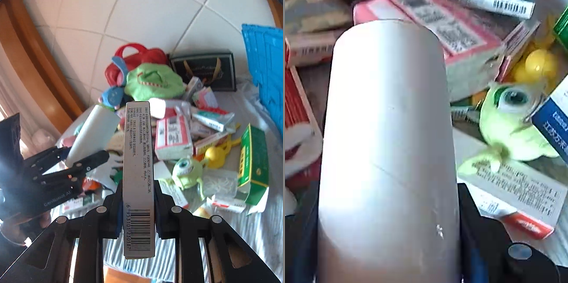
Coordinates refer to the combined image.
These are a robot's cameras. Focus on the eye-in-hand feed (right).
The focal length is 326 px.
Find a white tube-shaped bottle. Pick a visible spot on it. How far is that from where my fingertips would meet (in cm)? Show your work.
Where the fingertips would meet: at (383, 191), depth ~ 13.1 cm
White tube-shaped bottle: at (386, 162), depth ~ 8.5 cm
Forward = object depth - fingertip depth = 8.5 - 13.1 = -4.6 cm
Right of the fingertips ~ 0.1 cm
Down from the fingertips ~ -2.0 cm
Total distance = sqrt(forward**2 + right**2 + down**2) = sqrt((-4.6)**2 + 0.1**2 + (-2.0)**2) = 5.0 cm
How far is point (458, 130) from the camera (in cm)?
26.7
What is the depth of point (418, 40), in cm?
11.0
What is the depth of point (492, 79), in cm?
27.4
